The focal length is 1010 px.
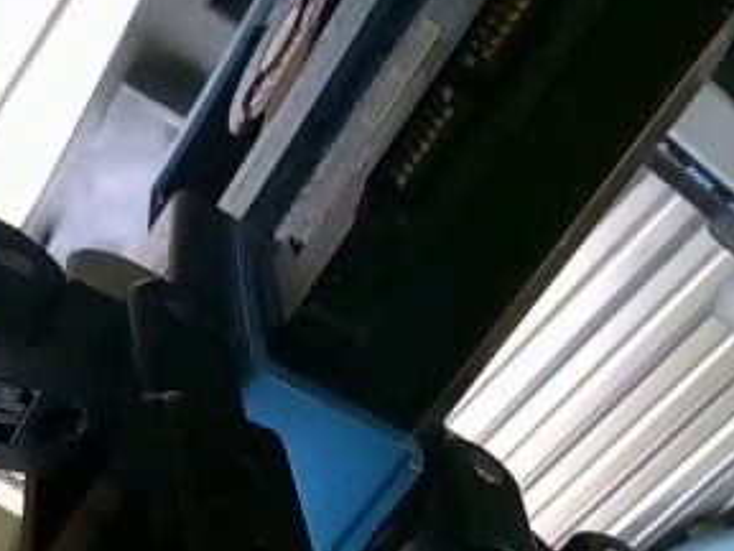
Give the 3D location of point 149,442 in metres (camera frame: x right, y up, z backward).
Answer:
(-0.020, -0.015, -0.091)

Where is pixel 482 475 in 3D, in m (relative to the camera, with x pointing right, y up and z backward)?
(0.014, -0.025, -0.124)

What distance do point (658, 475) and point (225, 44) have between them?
0.328m

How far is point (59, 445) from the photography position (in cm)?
10.5

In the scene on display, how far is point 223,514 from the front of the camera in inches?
3.24

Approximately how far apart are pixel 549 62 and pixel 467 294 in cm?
2.9

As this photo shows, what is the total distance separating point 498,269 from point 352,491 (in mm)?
33

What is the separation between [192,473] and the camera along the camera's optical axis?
0.085m

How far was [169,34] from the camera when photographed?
0.441 m

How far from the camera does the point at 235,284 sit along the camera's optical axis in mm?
137

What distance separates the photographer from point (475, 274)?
0.129 metres

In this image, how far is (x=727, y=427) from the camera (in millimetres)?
555

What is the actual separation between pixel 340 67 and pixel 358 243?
1.48 inches

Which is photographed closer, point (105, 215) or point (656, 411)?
point (105, 215)

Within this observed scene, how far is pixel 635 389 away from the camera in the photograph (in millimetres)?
539

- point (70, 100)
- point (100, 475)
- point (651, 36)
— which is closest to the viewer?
point (100, 475)

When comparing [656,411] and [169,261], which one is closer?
[169,261]
